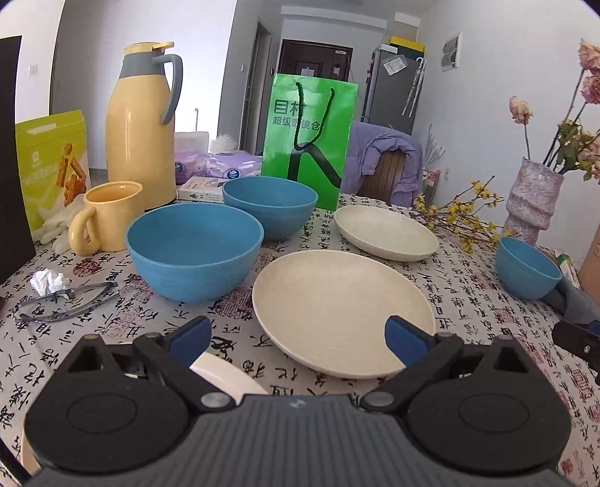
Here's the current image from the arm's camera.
[INFO] viewer distance to the spot at (x=312, y=156) (mm): 548
[INFO] viewer distance to the spot at (x=174, y=184) (mm): 511
[INFO] viewer distance to the spot at (x=521, y=339) (mm): 287
